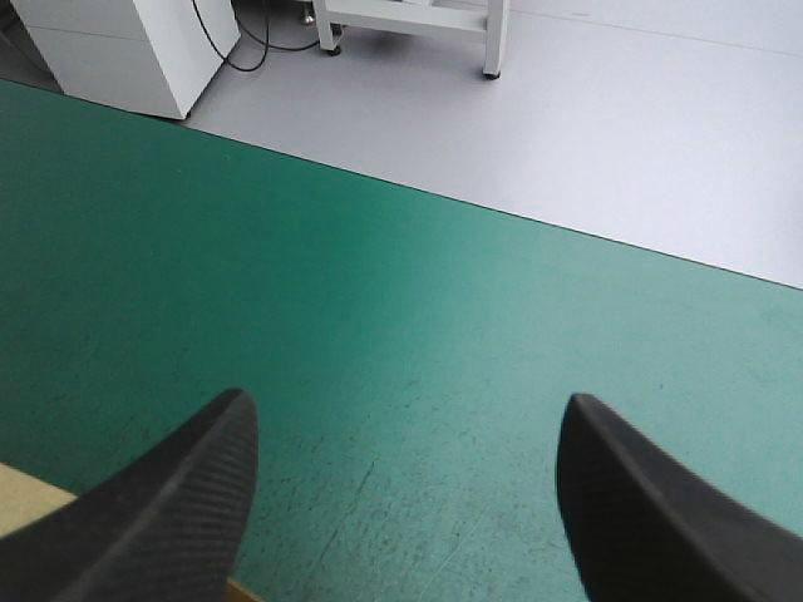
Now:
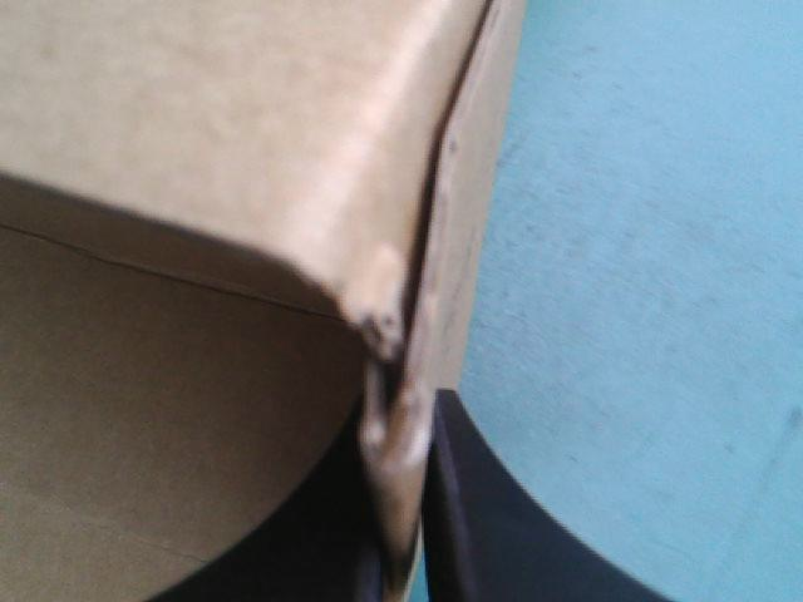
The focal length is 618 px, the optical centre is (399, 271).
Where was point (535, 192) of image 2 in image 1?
[388, 508]
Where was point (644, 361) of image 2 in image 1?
out of view
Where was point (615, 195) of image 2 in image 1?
[445, 499]
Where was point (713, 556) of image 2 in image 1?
out of view
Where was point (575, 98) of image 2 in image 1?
[412, 425]
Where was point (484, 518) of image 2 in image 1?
on the gripper
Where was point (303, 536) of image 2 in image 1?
on the gripper
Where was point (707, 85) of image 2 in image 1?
[504, 397]
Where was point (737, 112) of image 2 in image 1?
[527, 414]
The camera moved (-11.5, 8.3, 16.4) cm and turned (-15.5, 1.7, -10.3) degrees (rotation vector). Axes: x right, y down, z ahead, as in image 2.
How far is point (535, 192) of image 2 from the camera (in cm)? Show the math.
Same point in image 1: (388, 508)
Lens distortion: small
With the camera's turn undone = (388, 508) rotated by (15.5, -1.7, 10.3) degrees = (346, 324)
Disparity in x = 346 - 535 = -189 px
Pixels from centre = 346 - 399 = -53 px
Depth = (focal length * move right - pixels from centre * move ahead) / disparity = (618 * (-11.5) - (-53) * 16.4) / (-189) = (-7107 - (-869.2)) / (-189) = -6237.8 / (-189) = 33.0 cm
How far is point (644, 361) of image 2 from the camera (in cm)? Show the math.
Same point in image 1: out of view, so can't triangulate
Depth ~ 30.3 cm
